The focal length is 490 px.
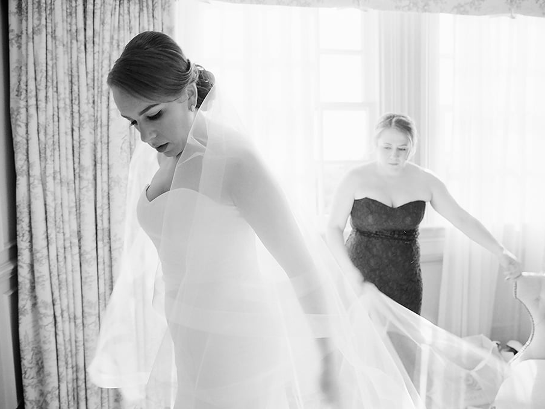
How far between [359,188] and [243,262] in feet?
5.03

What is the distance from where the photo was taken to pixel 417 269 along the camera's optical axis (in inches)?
98.3

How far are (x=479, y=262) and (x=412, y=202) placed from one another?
3.97ft

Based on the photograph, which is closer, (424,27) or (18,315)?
(18,315)

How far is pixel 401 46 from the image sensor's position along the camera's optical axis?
3245mm

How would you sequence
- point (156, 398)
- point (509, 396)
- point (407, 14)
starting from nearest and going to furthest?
point (156, 398), point (509, 396), point (407, 14)

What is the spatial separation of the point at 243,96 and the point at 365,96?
917 mm

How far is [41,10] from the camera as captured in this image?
2.54 metres

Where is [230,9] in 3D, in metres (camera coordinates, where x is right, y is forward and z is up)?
(-0.25, 2.90, 1.16)

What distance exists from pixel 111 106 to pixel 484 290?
8.91 ft

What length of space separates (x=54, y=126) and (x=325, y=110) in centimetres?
171

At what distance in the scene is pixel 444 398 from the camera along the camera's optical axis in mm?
1657

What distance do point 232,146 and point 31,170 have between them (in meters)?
1.95

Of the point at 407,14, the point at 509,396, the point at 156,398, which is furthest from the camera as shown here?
the point at 407,14

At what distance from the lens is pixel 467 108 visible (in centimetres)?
327

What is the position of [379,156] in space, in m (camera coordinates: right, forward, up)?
(0.56, 2.53, 0.25)

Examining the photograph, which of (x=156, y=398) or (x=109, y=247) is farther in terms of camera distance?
(x=109, y=247)

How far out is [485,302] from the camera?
339cm

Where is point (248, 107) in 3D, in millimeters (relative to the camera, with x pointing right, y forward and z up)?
(-146, 2941, 588)

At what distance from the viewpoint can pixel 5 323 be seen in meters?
2.48

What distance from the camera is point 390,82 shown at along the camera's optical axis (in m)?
3.26

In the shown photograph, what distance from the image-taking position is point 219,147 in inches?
40.9
